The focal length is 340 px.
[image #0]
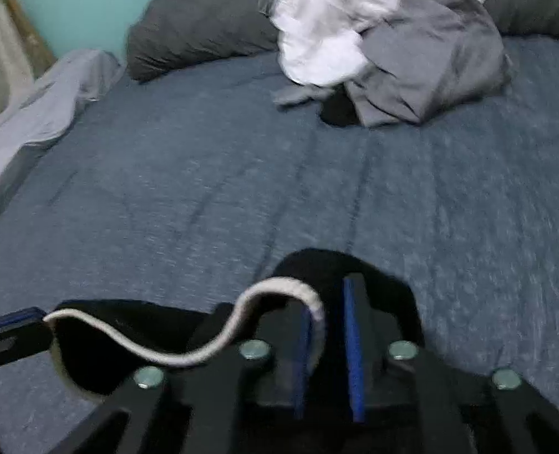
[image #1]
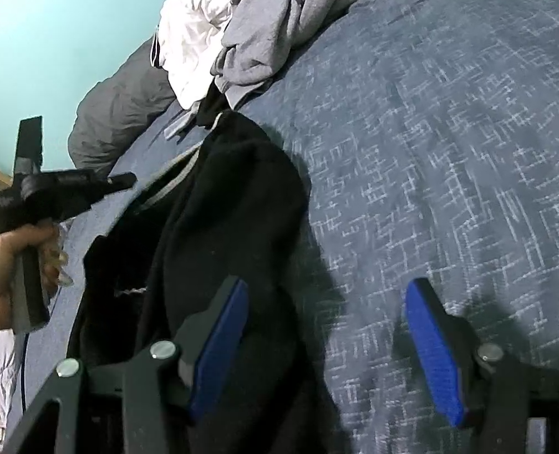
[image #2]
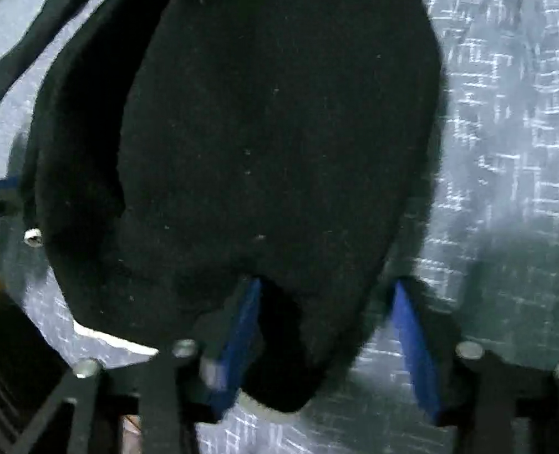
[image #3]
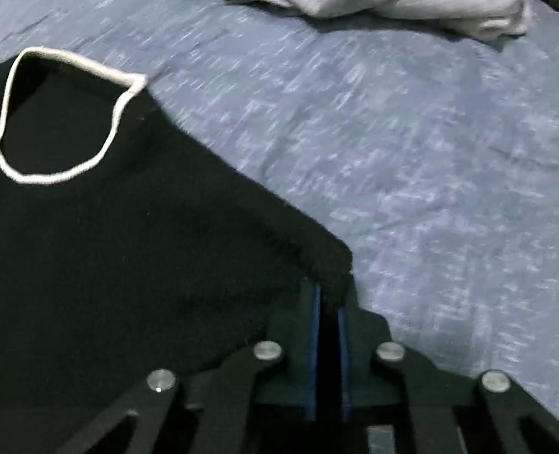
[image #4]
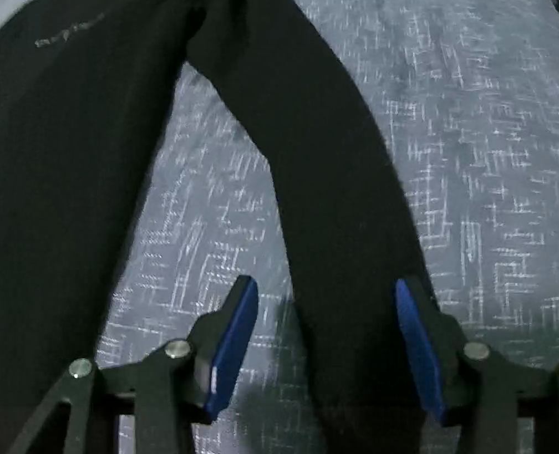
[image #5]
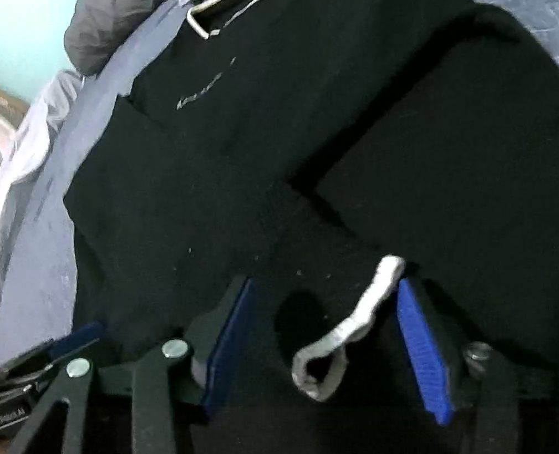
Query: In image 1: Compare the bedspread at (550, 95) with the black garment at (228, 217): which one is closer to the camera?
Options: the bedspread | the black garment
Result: the bedspread
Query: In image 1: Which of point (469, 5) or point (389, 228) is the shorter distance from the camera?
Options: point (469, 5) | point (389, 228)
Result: point (389, 228)
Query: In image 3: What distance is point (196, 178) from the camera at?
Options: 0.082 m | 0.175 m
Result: 0.175 m
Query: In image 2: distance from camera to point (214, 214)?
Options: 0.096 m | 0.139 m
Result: 0.139 m
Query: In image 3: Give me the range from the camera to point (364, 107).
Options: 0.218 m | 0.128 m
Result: 0.218 m
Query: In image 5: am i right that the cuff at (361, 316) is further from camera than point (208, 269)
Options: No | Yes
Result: No
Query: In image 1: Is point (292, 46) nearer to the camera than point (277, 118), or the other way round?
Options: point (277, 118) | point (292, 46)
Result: point (277, 118)
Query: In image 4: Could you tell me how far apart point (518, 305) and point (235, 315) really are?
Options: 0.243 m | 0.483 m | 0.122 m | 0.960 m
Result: 0.122 m
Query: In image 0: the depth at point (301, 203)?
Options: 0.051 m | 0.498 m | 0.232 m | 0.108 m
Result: 0.498 m
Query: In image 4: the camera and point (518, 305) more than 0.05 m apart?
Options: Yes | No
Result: Yes
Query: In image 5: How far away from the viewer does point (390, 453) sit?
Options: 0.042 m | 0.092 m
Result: 0.092 m
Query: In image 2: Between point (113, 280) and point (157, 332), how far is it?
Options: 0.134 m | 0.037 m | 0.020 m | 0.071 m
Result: 0.037 m
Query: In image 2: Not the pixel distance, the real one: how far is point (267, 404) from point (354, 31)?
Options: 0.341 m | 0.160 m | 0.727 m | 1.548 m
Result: 0.160 m
